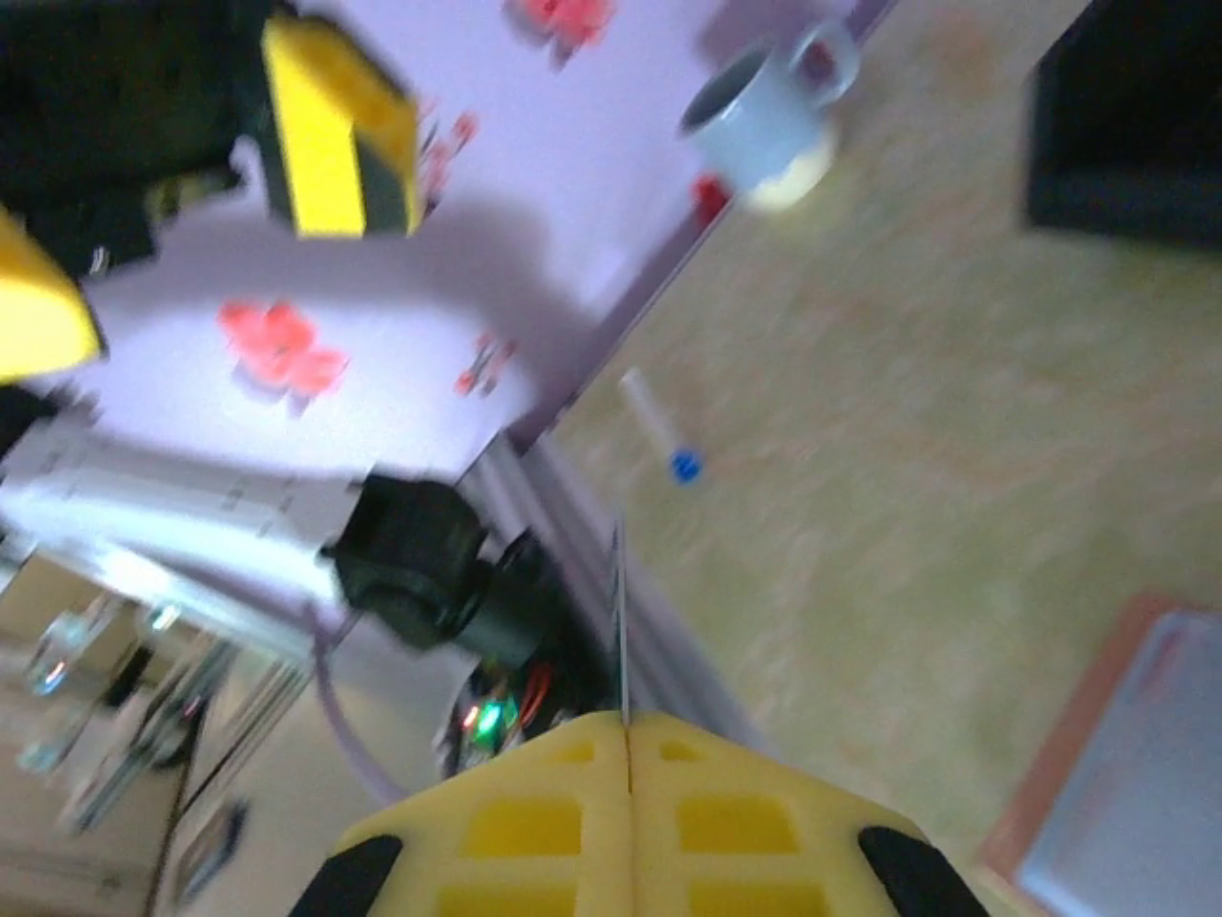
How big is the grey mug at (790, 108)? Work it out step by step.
Actual size ~ 12.9 cm
Endpoints: (715, 171), (858, 53)
Size in the image = sqrt((858 - 715)**2 + (171 - 53)**2) = 185 px
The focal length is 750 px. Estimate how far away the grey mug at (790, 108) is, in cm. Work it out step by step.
Depth = focal length * actual size / size in the image = 750 * 12.9 / 185 = 52.3 cm
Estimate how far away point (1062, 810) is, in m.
0.221
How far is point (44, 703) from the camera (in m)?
1.110
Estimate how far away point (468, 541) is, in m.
0.427
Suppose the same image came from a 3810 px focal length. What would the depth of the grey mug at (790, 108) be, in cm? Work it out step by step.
Depth = focal length * actual size / size in the image = 3810 * 12.9 / 185 = 265.7 cm
